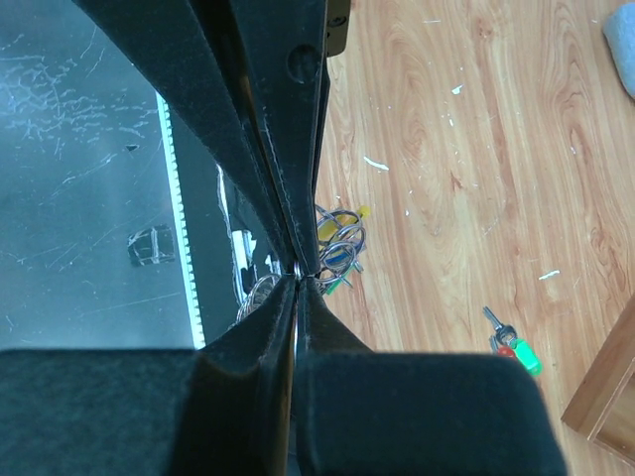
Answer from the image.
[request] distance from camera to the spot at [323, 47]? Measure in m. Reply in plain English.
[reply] Around 0.088 metres.
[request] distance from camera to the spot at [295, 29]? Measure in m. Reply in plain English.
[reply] Around 0.082 metres.
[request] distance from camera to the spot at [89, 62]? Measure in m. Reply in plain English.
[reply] Around 0.494 metres.
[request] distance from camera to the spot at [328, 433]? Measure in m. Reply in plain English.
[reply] Around 0.029 metres.
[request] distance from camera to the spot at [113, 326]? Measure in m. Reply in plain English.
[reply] Around 0.478 metres.
